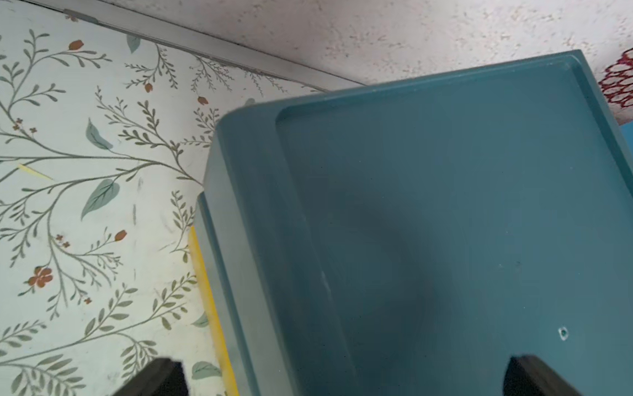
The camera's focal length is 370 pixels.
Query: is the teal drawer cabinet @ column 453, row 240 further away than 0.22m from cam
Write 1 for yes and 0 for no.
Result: 0
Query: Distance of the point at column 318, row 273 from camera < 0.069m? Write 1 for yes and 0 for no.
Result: 0
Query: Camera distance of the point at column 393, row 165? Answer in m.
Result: 0.119
